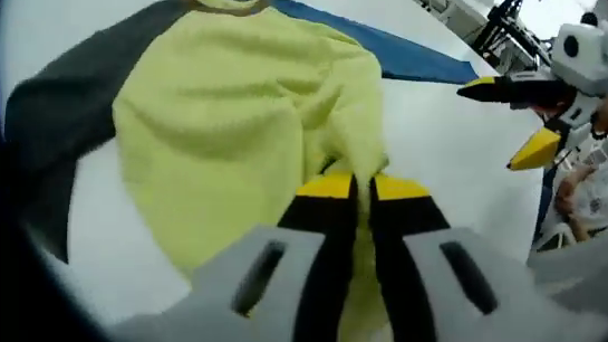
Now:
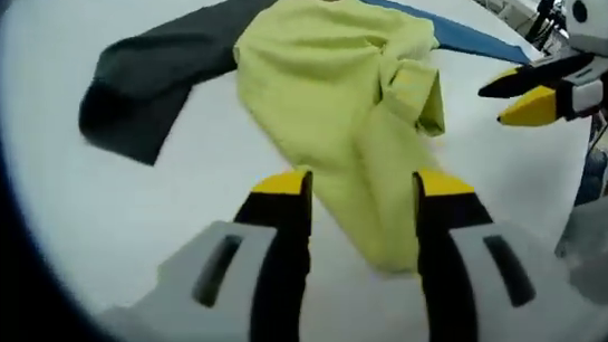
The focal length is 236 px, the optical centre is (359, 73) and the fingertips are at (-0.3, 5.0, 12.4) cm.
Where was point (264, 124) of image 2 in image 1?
[150, 225]
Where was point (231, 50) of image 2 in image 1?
[111, 106]
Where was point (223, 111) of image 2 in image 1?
[109, 199]
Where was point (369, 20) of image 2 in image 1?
[286, 44]
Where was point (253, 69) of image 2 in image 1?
[132, 137]
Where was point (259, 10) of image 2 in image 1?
[154, 36]
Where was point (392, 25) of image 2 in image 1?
[314, 49]
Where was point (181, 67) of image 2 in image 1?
[66, 130]
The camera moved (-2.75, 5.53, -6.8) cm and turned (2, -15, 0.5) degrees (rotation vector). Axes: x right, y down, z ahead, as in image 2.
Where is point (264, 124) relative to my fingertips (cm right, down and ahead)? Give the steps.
In image 1: (150, 225)
Lens distortion: too large to triangulate
Depth by eye ≈ 17.2 cm
Right of the camera ≈ -7.4 cm
Down from the camera ≈ 4.0 cm
From the fingertips = (right, down, depth) - fingertips = (-7.4, 4.0, 17.2) - (-0.3, 5.0, 12.4) = (-7.1, -1.0, 4.8) cm
Would the fingertips close on that exact spot? no
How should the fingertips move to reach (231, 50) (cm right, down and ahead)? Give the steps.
In image 1: (111, 106)
Lens distortion: too large to triangulate
Depth by eye ≈ 22.0 cm
Right of the camera ≈ -13.4 cm
Down from the camera ≈ -2.4 cm
From the fingertips = (right, down, depth) - fingertips = (-13.4, -2.4, 22.0) - (-0.3, 5.0, 12.4) = (-13.1, -7.4, 9.6) cm
Would the fingertips close on that exact spot? no
